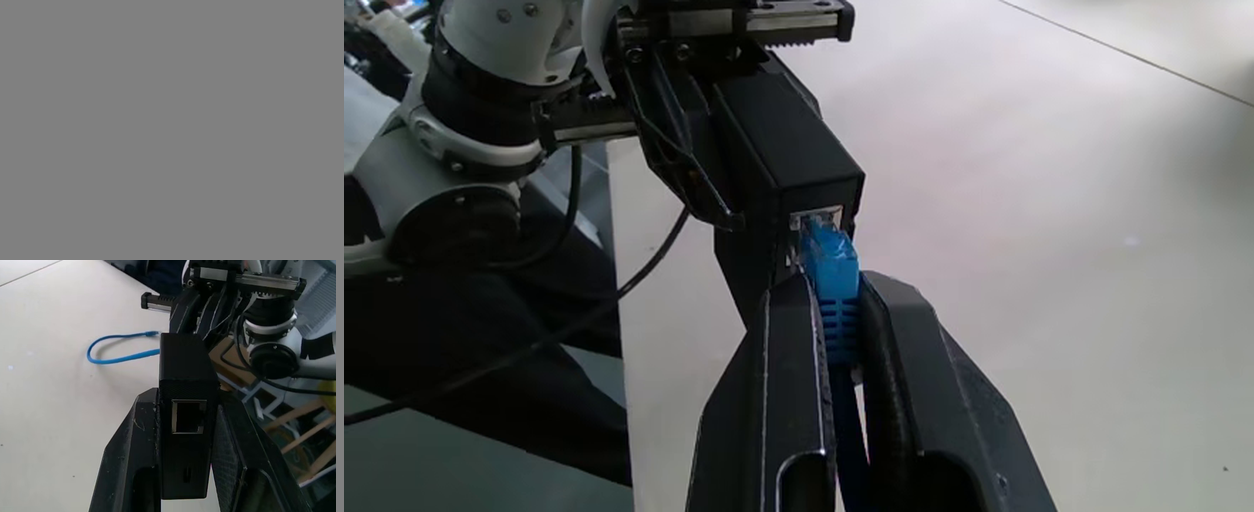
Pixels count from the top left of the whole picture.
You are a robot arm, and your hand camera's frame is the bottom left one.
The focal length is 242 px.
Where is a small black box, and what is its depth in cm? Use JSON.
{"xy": [185, 412], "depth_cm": 8.1}
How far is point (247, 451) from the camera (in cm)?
6.2
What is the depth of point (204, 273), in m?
0.167
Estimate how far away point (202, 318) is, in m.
0.147
